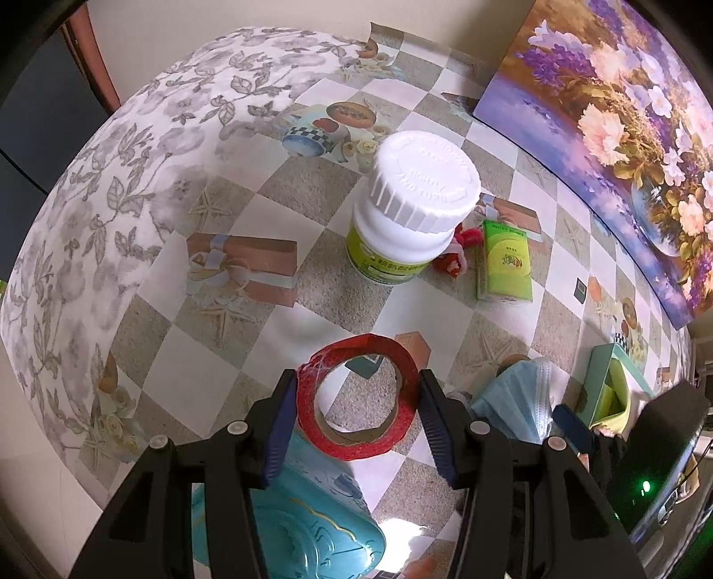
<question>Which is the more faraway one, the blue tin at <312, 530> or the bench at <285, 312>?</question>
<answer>the bench</answer>
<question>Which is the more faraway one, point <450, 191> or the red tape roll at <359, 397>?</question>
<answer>the red tape roll at <359, 397></answer>
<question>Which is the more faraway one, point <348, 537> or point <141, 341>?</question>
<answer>point <141, 341></answer>
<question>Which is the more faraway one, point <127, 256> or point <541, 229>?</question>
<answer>point <541, 229></answer>
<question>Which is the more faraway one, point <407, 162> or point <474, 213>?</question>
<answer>point <474, 213></answer>
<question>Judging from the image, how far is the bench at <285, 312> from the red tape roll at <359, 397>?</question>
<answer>roughly 78 millimetres</answer>
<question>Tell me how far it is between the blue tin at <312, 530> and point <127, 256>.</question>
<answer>roughly 250 millimetres</answer>
